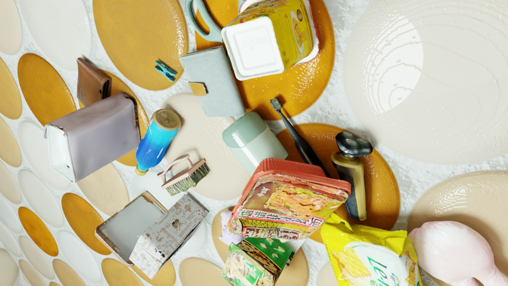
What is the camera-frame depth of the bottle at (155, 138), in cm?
84.9
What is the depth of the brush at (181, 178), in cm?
84.8
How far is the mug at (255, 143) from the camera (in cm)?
68.2
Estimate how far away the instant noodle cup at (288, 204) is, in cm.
61.7
